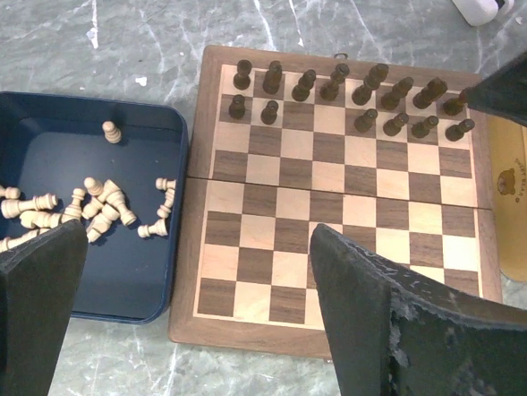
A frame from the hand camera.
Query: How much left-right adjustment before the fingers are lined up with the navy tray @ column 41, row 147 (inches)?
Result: 6.6 inches to the left
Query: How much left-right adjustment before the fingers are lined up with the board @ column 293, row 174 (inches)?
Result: 3.2 inches to the right
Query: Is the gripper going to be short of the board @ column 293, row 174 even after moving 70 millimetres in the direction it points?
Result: yes
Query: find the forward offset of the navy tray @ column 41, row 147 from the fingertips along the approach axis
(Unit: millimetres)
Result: around 191 millimetres
